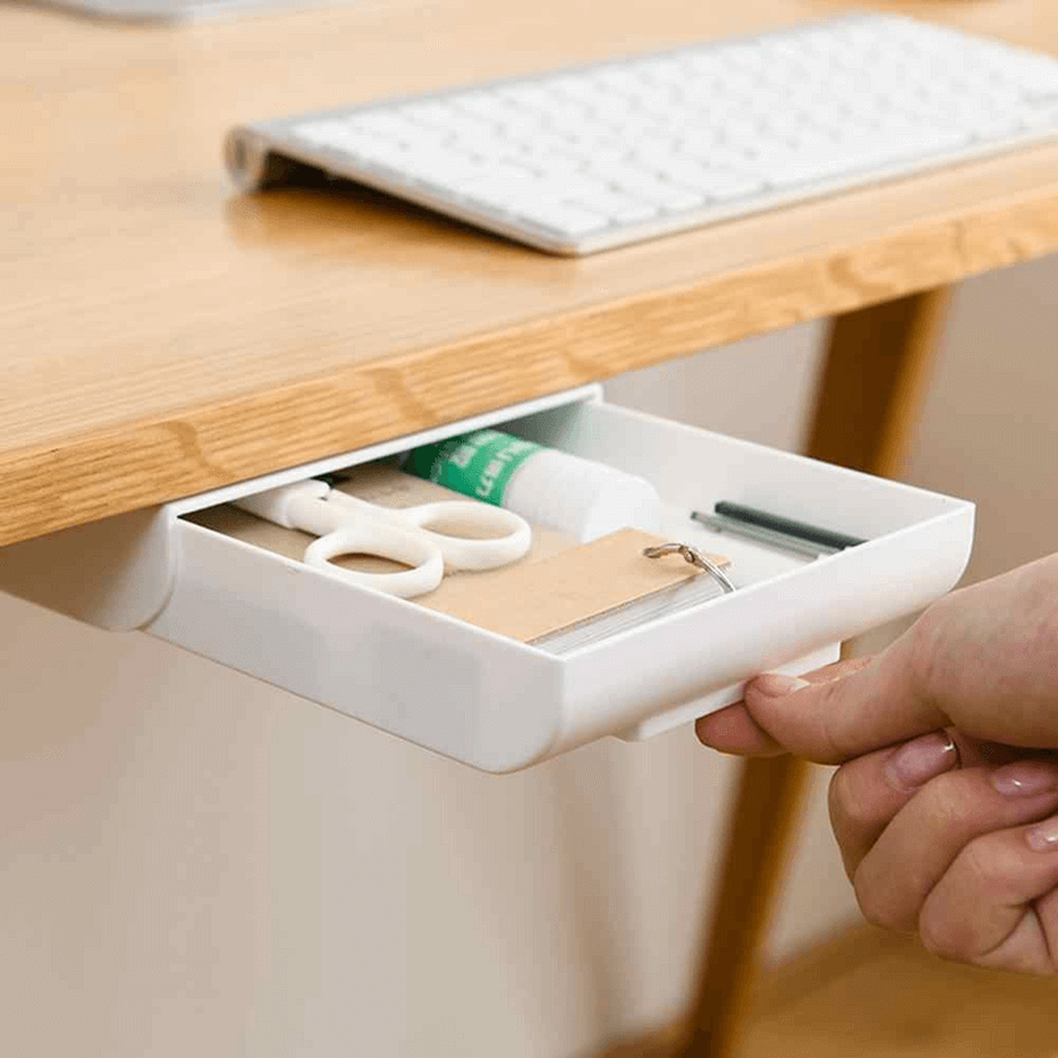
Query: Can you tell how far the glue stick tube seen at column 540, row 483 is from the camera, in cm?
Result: 86.7
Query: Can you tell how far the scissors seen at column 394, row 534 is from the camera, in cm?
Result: 82.0
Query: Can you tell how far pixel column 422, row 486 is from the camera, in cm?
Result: 87.9
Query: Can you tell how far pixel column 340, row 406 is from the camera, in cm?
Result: 79.8
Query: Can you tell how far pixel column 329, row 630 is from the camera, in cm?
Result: 77.7
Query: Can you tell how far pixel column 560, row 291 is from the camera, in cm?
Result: 87.1
